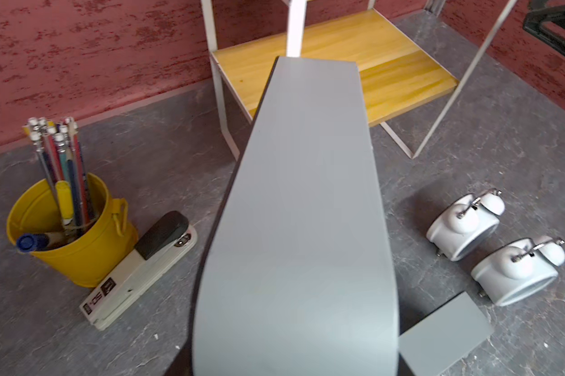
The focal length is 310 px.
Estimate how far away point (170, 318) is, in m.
0.378
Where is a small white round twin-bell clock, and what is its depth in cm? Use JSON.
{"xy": [467, 222], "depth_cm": 37.8}
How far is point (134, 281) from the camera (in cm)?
37.0
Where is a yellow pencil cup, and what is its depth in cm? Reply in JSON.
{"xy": [84, 259], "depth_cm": 33.6}
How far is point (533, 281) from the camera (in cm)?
35.4
